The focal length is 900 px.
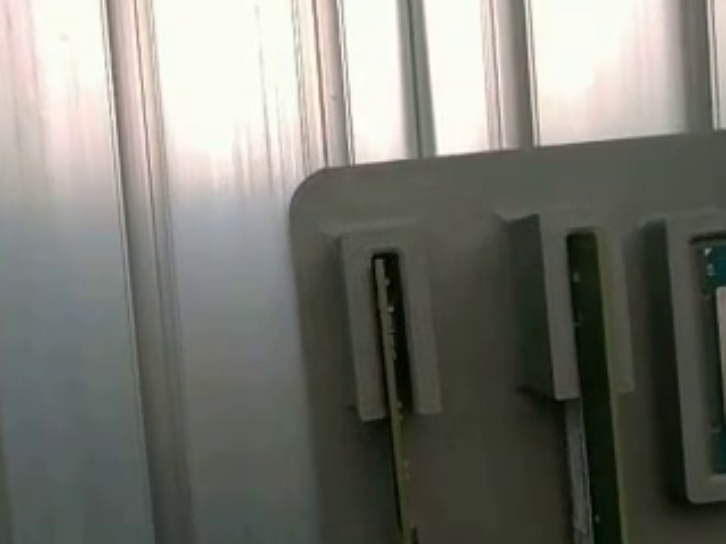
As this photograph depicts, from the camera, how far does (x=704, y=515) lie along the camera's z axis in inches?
7.42

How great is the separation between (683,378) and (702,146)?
1.96 inches

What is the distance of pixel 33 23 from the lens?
19.1cm

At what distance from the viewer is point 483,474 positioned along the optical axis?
186mm

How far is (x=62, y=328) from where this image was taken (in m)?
0.188

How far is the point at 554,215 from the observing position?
0.550 feet

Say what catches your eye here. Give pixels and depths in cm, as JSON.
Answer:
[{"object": "ram", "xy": [399, 458], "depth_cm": 16.6}]

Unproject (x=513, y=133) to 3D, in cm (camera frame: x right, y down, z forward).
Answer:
(3.2, -2.9, 19.7)

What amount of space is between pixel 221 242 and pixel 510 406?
0.070m

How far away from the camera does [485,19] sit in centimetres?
19.8

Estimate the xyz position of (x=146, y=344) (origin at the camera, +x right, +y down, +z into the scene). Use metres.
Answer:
(-0.047, 0.016, 0.191)

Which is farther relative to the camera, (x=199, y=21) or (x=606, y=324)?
(x=199, y=21)

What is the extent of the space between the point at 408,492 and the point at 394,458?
0.019 meters

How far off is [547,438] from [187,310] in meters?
0.080

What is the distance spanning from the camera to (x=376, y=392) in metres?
0.167

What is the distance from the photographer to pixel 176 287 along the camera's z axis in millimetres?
190

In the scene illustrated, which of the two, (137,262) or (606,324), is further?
(137,262)
